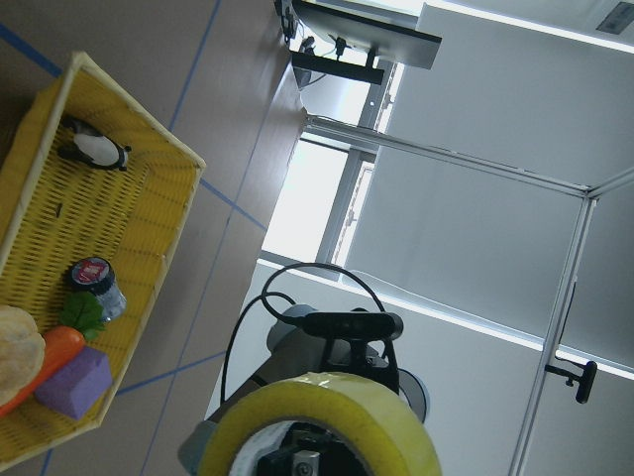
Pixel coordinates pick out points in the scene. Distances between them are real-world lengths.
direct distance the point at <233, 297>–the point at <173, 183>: 0.70 m
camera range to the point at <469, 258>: 2.51 m
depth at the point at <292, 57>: 1.19 m
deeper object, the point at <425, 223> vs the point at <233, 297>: The point at <425, 223>
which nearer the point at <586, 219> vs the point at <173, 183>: The point at <173, 183>
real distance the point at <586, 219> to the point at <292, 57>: 0.97 m
